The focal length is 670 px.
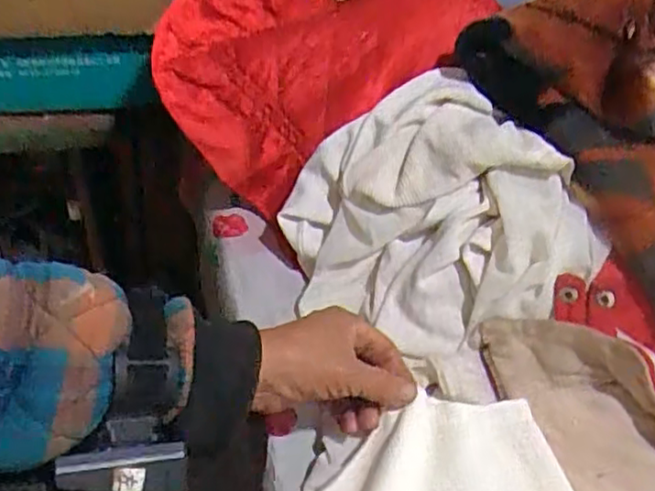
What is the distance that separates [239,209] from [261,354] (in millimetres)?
287

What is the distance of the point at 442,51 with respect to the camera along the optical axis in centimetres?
62.4

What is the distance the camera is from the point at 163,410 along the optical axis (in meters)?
0.375

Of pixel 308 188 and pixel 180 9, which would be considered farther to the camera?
pixel 180 9

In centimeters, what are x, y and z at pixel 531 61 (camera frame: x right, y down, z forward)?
(16.8, -15.1, 55.2)

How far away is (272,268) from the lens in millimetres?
622

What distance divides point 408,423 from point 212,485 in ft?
0.426

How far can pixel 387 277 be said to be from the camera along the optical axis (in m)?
0.555

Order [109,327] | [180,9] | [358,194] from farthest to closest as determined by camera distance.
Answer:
[180,9]
[358,194]
[109,327]

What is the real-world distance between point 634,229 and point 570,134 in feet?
0.290

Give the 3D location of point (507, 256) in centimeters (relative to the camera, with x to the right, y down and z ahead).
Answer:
(13.5, 0.9, 50.3)

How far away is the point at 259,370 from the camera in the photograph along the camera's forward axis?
40.1 cm

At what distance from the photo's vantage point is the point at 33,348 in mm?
327

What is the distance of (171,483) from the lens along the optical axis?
0.369 m

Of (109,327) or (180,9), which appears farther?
(180,9)

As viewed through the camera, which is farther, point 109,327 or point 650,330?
point 650,330

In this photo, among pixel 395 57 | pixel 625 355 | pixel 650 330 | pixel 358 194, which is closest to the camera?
pixel 625 355

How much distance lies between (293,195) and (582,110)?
0.253m

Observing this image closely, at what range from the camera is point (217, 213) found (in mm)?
675

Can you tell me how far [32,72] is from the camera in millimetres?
769

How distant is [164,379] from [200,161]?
344mm

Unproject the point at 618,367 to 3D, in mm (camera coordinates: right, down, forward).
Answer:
(197, 83, 454)

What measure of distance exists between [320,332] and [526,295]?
183mm
